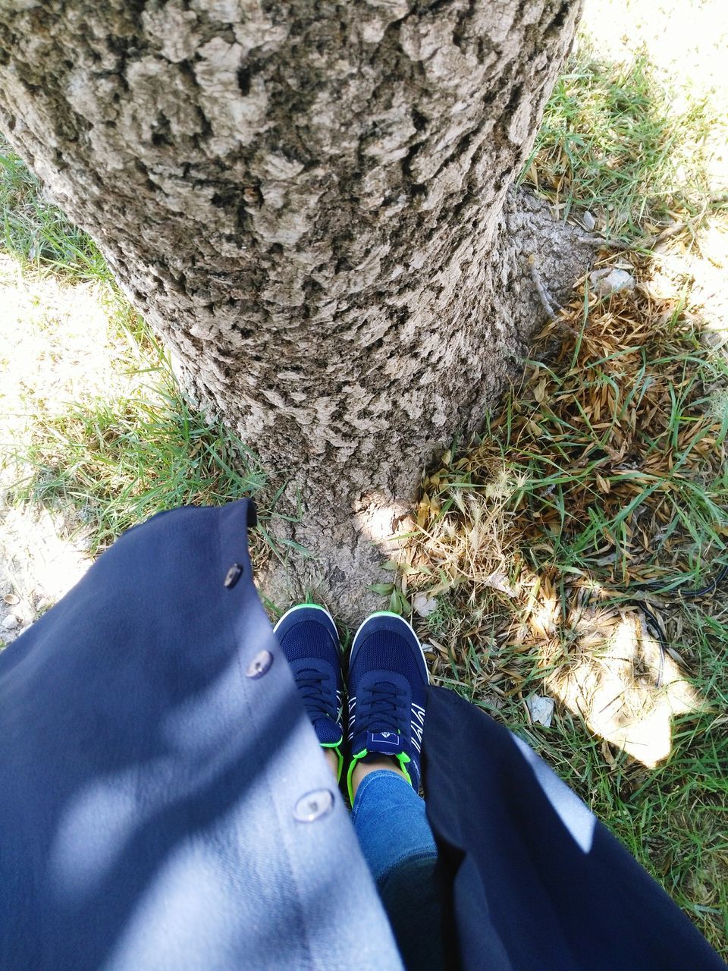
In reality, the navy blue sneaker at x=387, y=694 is 9 cm wide.
